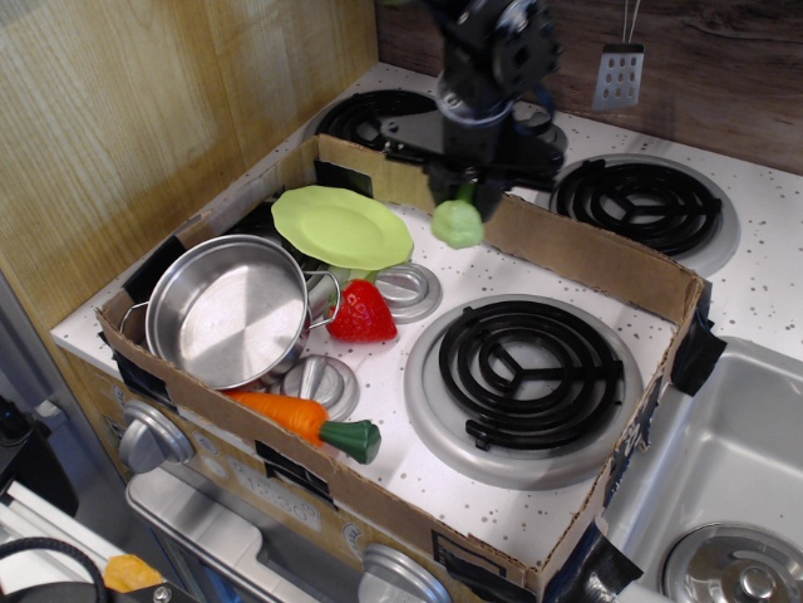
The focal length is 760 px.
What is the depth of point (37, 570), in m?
0.263
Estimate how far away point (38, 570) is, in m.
0.263
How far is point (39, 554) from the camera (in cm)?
26.7
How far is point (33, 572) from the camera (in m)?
0.263
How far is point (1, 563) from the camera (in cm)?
26.6
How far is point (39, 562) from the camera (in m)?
0.265
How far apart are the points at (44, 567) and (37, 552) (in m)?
0.007
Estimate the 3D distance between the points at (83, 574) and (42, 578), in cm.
1.4
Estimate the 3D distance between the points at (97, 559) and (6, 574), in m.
0.031
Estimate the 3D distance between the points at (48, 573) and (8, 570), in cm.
1.5
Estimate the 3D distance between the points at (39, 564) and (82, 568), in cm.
1.6
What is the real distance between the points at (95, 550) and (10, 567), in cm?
2.9
